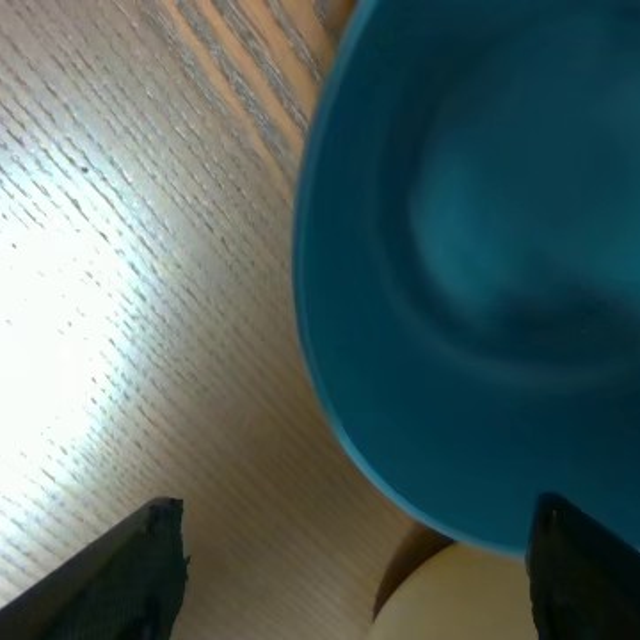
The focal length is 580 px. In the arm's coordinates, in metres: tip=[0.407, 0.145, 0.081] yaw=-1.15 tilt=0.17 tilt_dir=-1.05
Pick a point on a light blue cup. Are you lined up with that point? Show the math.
Light blue cup: pixel (601, 267)
Going straight down, the gripper lands at: (319, 436)
Gap right in the image ~ 0.100 m
Gap up in the image ~ 0.008 m
Image right, in the arm's axes = (cos(yaw), sin(yaw)) = (cos(-1.15), sin(-1.15)) = (0.408, -0.913)
Image up, in the arm's axes = (-sin(yaw), cos(yaw)) = (0.913, 0.408)
Move = gap right * image right + gap up * image up = 0.100 * (0.408, -0.913) + 0.008 * (0.913, 0.408) = (0.048, -0.088) m
Goal = tip + move = (0.407, 0.145) + (0.048, -0.088) = (0.455, 0.057) m
Length of the move = sqrt(0.048**2 + (-0.088)**2) = 0.100 m
Lined up (within 0.02 m)? 0.100 >= 0.02, so no
